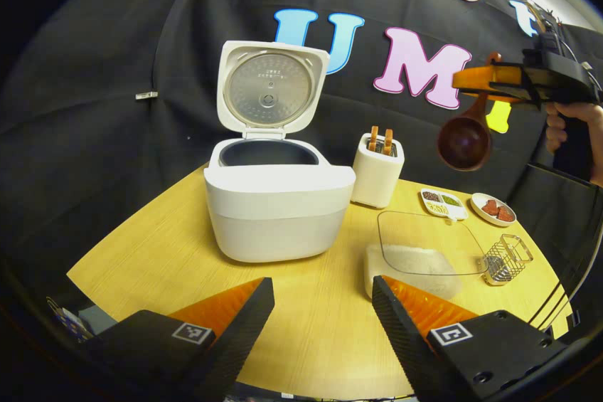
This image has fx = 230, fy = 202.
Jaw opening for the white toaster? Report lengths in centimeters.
About 11.9 cm across.
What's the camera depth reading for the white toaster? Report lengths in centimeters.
53.2 cm, roughly.
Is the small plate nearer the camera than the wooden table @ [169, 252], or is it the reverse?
That would be the wooden table.
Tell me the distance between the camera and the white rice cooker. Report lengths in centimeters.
The camera is 29.0 cm from the white rice cooker.
